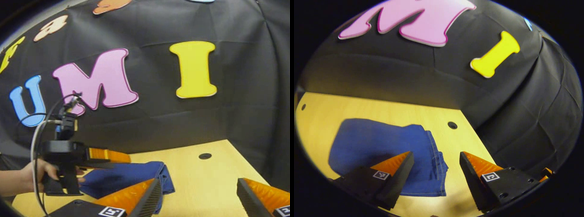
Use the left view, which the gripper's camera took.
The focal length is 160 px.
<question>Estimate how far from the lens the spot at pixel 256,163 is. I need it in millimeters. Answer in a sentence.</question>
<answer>The depth is 613 millimeters.</answer>
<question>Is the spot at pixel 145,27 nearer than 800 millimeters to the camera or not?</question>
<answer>Yes</answer>
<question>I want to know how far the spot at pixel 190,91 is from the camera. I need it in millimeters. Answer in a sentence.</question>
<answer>The depth is 593 millimeters.</answer>
